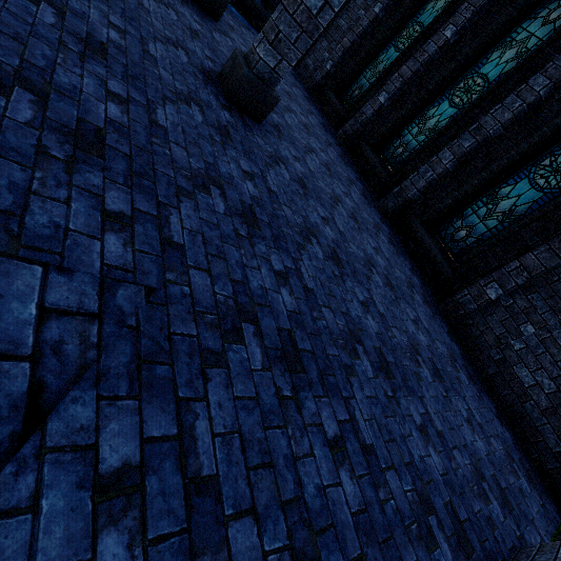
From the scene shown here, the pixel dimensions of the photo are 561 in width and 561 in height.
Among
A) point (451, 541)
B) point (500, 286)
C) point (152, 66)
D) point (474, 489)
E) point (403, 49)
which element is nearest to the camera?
point (451, 541)

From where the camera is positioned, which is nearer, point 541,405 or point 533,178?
point 541,405

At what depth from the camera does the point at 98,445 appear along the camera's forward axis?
1.36m

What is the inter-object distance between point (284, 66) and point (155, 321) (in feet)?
14.7

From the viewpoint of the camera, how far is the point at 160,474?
146 cm

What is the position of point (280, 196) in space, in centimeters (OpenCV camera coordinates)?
(0, -107, 429)

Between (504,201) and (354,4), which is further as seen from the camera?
(354,4)

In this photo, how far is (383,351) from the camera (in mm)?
3806

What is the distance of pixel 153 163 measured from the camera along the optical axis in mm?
2752

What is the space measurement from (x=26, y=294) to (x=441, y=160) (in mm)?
8123

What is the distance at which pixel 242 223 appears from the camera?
3.22 metres

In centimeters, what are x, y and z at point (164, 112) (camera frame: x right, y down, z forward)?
(-117, -169, 340)

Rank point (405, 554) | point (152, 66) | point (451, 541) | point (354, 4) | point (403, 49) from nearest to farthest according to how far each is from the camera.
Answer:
point (405, 554), point (451, 541), point (152, 66), point (403, 49), point (354, 4)

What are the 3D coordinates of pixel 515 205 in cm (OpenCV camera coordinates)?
(469, -149, 675)

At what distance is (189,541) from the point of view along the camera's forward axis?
4.56 feet

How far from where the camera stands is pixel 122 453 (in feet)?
4.61

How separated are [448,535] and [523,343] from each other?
4286 mm

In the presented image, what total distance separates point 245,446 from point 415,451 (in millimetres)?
1969

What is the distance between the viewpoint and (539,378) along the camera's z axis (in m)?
5.51

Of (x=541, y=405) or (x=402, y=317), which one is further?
(x=541, y=405)

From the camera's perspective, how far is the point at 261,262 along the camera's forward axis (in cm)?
305

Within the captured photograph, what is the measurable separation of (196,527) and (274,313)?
1560mm

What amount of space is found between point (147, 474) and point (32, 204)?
1.47 metres
